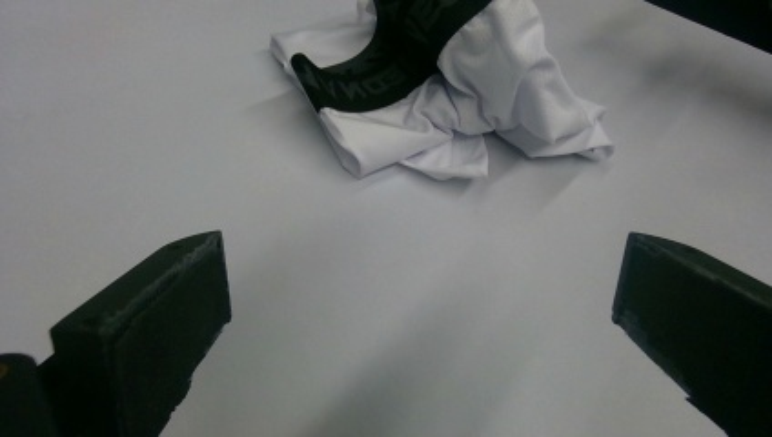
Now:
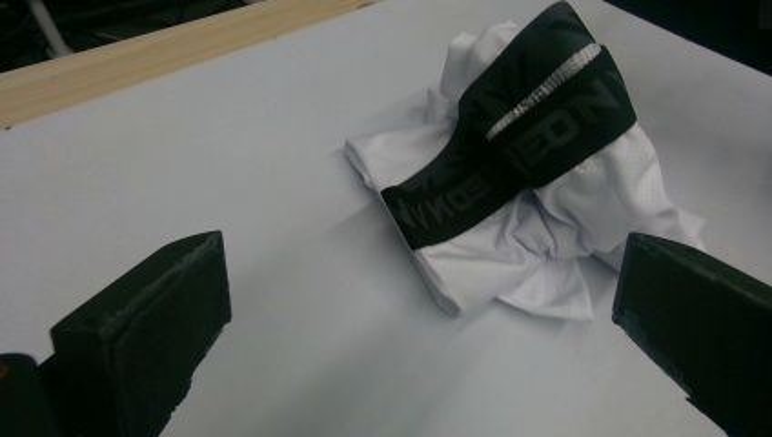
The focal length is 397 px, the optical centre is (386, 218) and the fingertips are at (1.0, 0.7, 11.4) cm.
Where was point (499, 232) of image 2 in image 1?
[409, 110]
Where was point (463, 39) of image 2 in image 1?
out of view
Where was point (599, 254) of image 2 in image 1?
[503, 133]
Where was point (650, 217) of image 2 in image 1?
[531, 68]
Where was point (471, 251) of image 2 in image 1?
[379, 121]
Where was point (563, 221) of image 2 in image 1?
[464, 92]
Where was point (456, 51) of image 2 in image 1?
out of view
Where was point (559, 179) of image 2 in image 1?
[452, 40]
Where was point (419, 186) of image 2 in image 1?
[337, 72]
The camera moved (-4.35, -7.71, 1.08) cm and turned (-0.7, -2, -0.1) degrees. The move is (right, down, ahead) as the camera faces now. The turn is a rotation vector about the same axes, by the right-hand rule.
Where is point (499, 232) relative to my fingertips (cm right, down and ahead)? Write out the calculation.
Match in image 1: (409, 110)
Lens distortion: small
Corrected for the turn = (409, 110) rotated by (0.7, 2, 0.1) degrees = (423, 105)
Shift in y = 105 − 232 = -127 px
Pixels from centre = 105 − 218 = -113 px
Depth = (focal length × move down − pixels from centre × move ahead) / shift = (397 × (-7.71) − (-113) × 1.08) / (-127) = (-3060.87 − (-122.04)) / (-127) = -2938.83 / (-127) = 23.1 cm
Right of the camera = (x − centre x) × depth / focal length = (499 − 386) × 23.1 / 397 = 6.6 cm
Down from the camera = (y − centre y) × depth / focal length = (232 − 218) × 23.1 / 397 = 0.8 cm
Offset = (right, down, depth) − fingertips = (6.6, 0.8, 23.1) − (1.0, 0.7, 11.4) = (5.6, 0.1, 11.7) cm
If I closed now, would that point be between the fingertips? no
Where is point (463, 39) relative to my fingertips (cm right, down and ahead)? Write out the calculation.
Match in image 1: out of view, so can't triangulate
Depth by eye ≈ 24.4 cm
Right of the camera = (x − centre x) × depth / focal length = (463 − 386) × 24.4 / 397 = 4.7 cm
Down from the camera = (y − centre y) × depth / focal length = (39 − 218) × 24.4 / 397 = -11.0 cm
Offset = (right, down, depth) − fingertips = (4.7, -11.0, 24.4) − (1.0, 0.7, 11.4) = (3.7, -11.7, 13.0) cm
If I closed now, would that point be between the fingertips? no
